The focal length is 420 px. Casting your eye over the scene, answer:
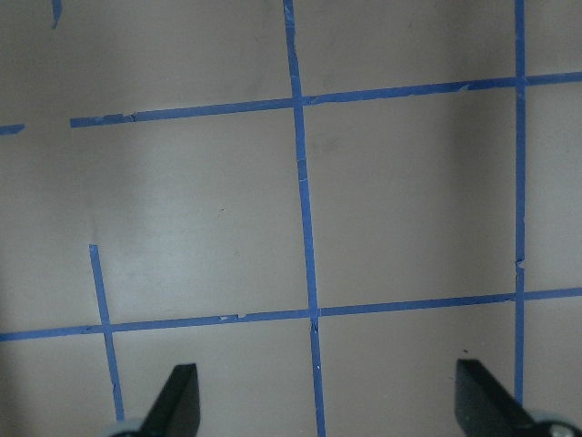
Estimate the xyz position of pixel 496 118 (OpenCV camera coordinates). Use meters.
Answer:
(0.220, -0.107, 0.455)

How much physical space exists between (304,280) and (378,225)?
0.349 ft

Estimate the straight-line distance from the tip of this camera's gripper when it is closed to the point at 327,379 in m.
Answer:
0.38

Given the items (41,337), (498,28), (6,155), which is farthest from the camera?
(41,337)

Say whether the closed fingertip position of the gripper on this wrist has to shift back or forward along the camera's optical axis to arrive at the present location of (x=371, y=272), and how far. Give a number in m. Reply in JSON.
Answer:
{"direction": "forward", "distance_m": 0.326}

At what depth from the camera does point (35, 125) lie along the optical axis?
1.526 feet

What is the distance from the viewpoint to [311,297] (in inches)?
19.37

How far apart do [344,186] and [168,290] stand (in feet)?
0.78

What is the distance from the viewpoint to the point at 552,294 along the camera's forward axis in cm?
48.6

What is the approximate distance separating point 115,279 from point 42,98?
0.21m

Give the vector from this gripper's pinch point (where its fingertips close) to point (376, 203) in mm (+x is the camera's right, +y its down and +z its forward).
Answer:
(82, -74, 313)

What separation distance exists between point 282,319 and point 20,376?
1.087 feet

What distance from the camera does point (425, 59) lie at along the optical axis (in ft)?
1.47

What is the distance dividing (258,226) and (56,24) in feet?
1.00

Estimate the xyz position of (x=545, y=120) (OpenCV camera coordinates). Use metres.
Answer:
(0.272, -0.106, 0.455)

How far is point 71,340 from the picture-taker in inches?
19.93

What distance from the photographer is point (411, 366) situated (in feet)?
1.66

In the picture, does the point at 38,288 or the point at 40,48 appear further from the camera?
the point at 38,288

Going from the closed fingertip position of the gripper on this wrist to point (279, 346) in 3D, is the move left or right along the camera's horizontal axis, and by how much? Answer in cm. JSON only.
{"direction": "left", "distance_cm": 2.8}

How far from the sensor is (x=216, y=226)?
48.0 centimetres

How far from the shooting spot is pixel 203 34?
1.465ft

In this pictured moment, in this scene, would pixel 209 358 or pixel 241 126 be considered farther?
pixel 209 358

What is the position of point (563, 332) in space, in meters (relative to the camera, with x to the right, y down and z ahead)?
(0.317, 0.134, 0.494)

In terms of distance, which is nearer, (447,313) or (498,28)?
(498,28)

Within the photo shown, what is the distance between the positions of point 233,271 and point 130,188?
0.487ft

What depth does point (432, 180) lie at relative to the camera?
0.47m

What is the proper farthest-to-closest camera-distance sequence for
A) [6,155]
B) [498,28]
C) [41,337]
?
[41,337]
[6,155]
[498,28]
